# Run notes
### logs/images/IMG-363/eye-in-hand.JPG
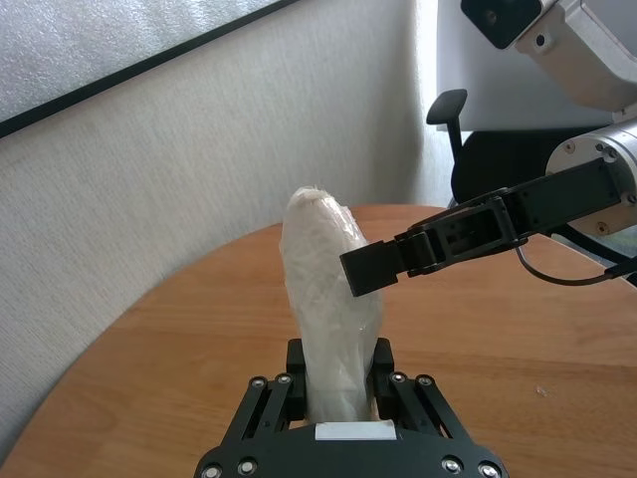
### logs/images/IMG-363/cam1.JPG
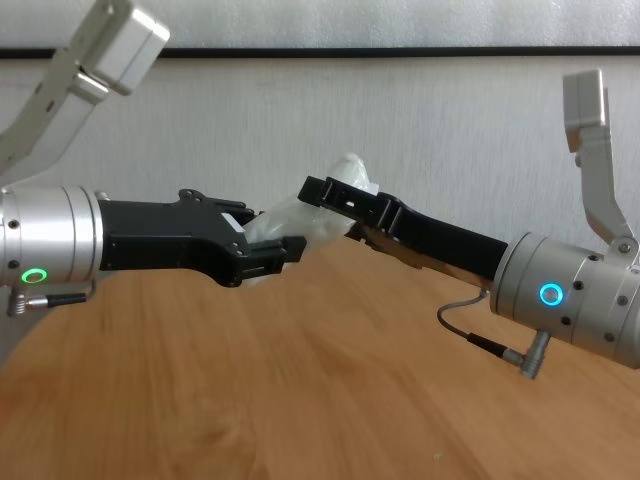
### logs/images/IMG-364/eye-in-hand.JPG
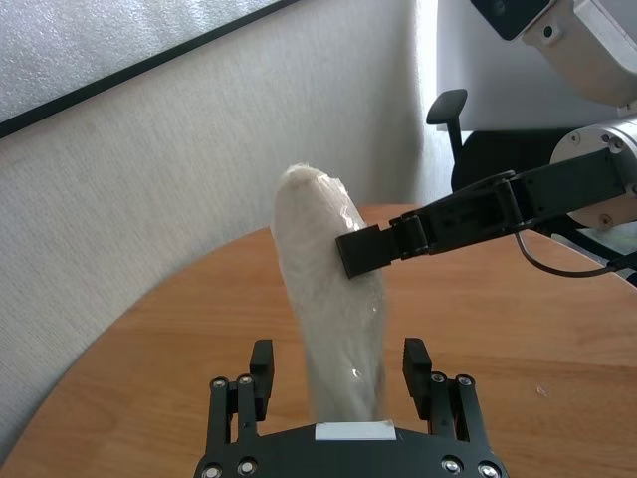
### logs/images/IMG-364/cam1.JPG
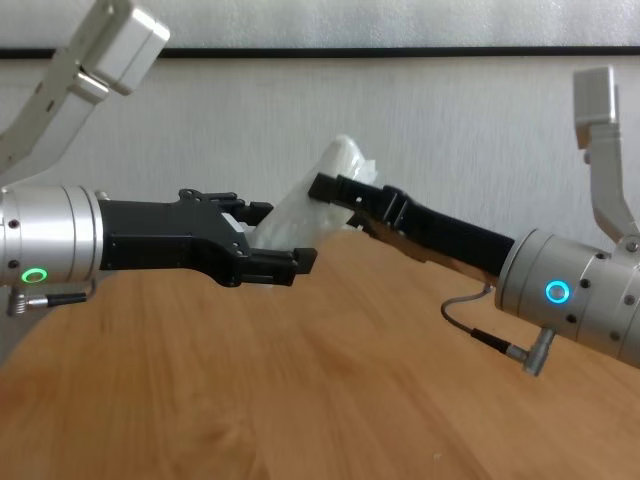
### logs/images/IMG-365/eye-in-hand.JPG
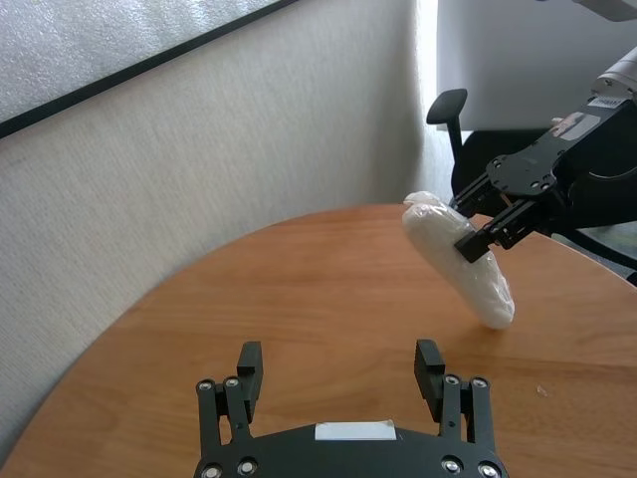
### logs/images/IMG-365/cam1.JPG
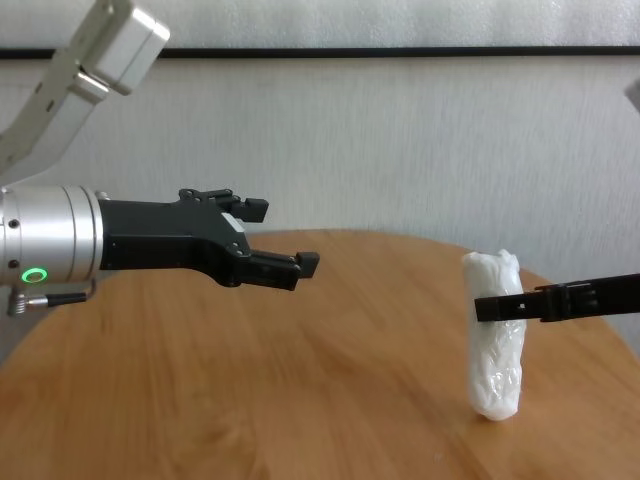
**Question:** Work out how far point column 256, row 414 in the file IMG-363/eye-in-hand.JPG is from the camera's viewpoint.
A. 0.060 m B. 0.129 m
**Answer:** B

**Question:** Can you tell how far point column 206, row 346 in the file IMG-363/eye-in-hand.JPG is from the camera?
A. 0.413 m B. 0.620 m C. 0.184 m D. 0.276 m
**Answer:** A

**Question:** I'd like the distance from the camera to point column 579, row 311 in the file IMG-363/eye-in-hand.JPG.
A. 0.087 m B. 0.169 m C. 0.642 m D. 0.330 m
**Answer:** D

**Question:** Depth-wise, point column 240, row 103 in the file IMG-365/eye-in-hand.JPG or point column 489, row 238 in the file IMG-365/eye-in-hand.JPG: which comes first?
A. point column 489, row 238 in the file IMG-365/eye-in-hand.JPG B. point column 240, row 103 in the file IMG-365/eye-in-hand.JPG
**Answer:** A

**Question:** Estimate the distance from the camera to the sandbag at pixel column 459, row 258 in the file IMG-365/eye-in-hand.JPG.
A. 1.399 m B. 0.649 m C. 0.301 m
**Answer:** C

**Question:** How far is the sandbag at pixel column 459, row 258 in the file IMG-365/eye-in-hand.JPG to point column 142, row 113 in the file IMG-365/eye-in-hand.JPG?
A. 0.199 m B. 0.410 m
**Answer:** B

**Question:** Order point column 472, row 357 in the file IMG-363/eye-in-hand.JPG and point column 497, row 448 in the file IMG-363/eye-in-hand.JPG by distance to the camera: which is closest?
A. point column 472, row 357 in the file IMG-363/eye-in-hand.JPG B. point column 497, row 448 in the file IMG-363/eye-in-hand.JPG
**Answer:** B

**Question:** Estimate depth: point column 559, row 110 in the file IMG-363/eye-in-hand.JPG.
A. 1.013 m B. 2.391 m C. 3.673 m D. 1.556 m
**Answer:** A

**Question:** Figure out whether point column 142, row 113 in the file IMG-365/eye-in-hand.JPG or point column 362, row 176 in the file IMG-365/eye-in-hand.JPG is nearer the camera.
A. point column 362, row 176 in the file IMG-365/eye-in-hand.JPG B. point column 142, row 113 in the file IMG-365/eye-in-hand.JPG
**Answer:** B

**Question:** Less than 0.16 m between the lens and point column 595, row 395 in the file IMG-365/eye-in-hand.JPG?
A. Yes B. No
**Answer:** B

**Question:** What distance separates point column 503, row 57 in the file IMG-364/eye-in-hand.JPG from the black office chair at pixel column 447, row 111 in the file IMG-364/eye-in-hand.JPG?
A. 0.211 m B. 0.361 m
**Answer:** A

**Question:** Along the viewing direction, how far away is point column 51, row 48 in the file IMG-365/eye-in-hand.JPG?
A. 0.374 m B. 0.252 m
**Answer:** A

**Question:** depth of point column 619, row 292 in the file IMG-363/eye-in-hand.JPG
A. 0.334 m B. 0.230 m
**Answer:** A

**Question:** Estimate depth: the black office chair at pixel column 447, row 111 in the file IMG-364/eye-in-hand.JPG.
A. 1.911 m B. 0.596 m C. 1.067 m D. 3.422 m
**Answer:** C

